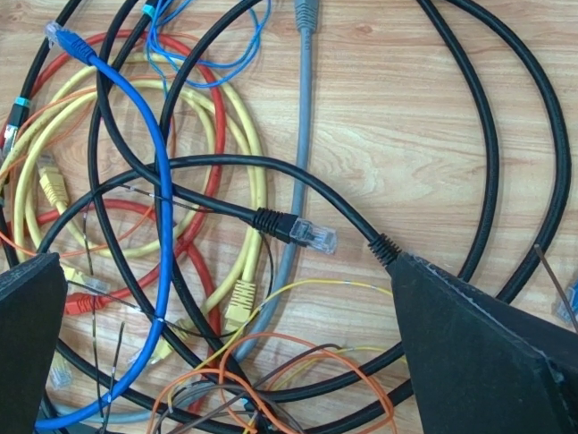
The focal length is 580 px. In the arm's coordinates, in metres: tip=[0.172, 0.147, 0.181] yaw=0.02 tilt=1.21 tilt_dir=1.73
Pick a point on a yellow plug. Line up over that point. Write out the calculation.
Yellow plug: pixel (241, 303)
Spot straight below the gripper: (342, 327)
Error right in the image ≈ -0.053 m
Error up in the image ≈ 0.014 m
Image right, in the arm's axes = (cos(yaw), sin(yaw)) = (cos(0.02), sin(0.02)) = (1.000, 0.020)
Image up, in the arm's axes = (-sin(yaw), cos(yaw)) = (-0.020, 1.000)
Move = error right * image right + error up * image up = -0.053 * (1.000, 0.020) + 0.014 * (-0.020, 1.000) = (-0.053, 0.013) m
Target = tip + move = (0.172, 0.147) + (-0.053, 0.013) = (0.119, 0.160) m
Length of the move = sqrt((-0.053)^2 + 0.013^2) = 0.055 m
Lined up before moving (within 0.02 m)? 0.055 >= 0.02, so no
